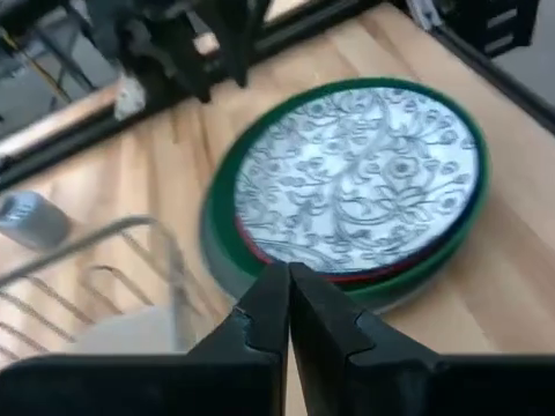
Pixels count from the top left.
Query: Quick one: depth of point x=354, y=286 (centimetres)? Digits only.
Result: 28.2
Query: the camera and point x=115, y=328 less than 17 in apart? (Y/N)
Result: Y.
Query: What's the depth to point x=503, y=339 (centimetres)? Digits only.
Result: 26.1
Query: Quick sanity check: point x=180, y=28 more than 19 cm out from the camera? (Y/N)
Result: Y.
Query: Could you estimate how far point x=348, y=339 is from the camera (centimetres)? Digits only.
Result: 6.3
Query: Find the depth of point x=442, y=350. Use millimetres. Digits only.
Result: 268
